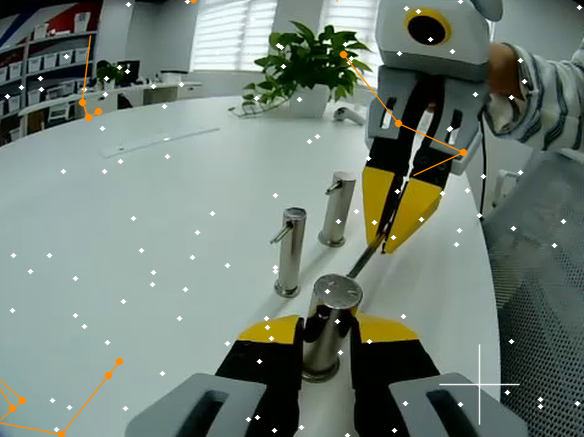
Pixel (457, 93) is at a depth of thirteen centimetres.
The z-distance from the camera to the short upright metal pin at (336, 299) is ten centimetres.
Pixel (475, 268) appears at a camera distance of twenty-one centimetres.
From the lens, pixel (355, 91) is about two hundred twenty-three centimetres away.
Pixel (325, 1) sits two hundred centimetres from the camera.
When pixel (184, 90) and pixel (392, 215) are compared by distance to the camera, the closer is pixel (392, 215).
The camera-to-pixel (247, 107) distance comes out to eighty-seven centimetres.
